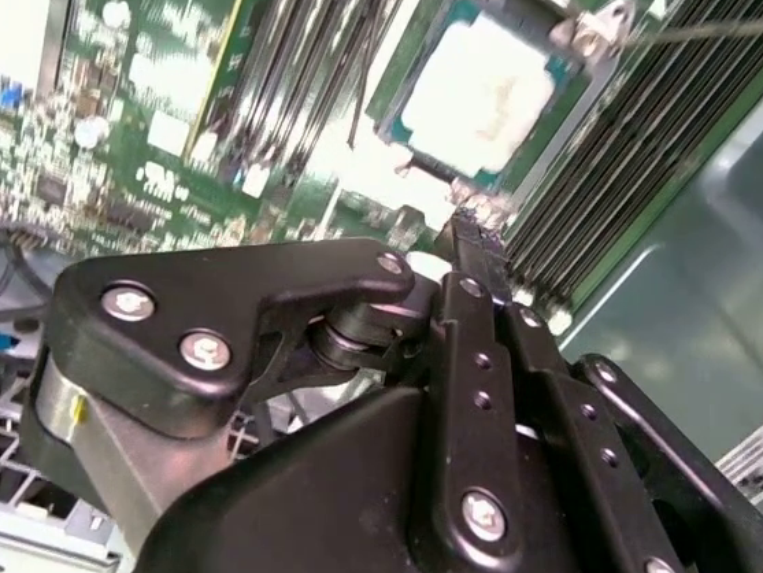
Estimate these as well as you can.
**Question:** Would a 3 cm slot accommodate the pale square cpu near (476, 92) widthwise? Format: JSON
**Answer:** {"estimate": false}

**Question:** What's the z-distance of the pale square cpu near (476, 92) from the camera? [cm] Roughly is fine. Format: JSON
**Answer:** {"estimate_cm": 19}

